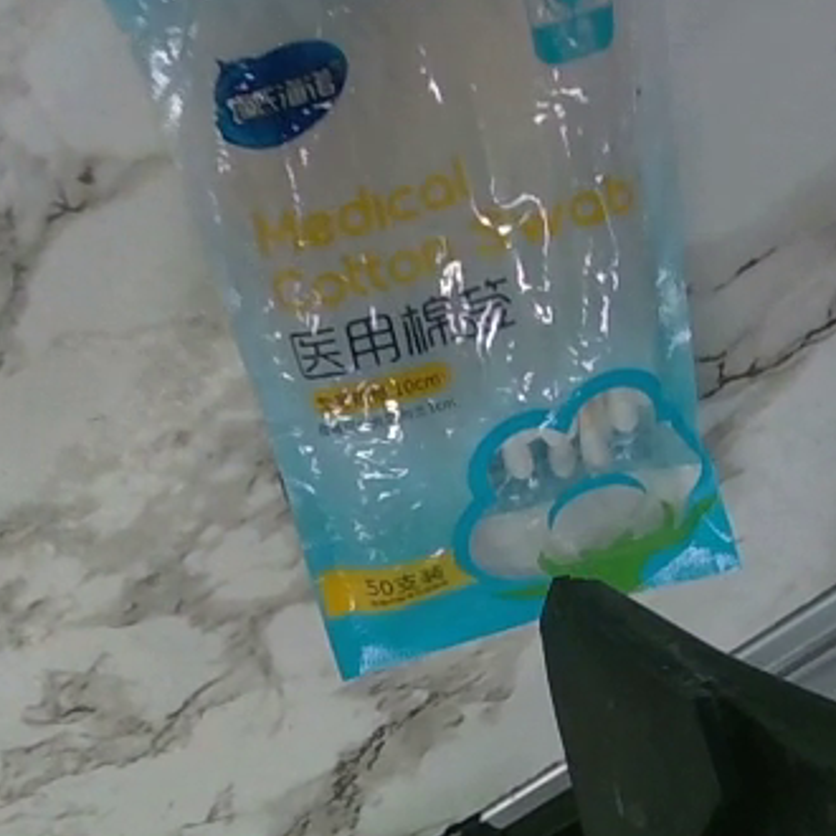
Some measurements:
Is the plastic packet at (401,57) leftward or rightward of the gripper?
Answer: Right.
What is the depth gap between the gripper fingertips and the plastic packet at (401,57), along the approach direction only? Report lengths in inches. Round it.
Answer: ~3in.
